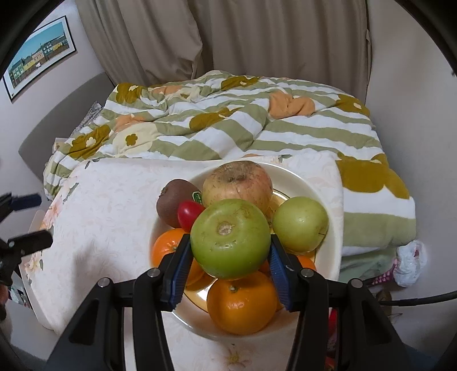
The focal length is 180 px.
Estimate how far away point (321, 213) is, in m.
0.140
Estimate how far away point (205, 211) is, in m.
0.112
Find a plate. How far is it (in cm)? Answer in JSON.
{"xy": [191, 312], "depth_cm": 13.8}
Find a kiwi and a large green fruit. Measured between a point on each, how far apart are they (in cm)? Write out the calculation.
Kiwi: pixel (178, 191), depth: about 17.2 cm
Large green fruit: pixel (230, 237), depth: about 9.5 cm
Difference in the image plane: about 5.8 cm
Depth difference = 17.2 - 9.5 = 7.7 cm
Total distance = sqrt(difference in the image plane^2 + depth difference^2) = sqrt(5.8^2 + 7.7^2) = 9.6 cm
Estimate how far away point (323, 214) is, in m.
0.141
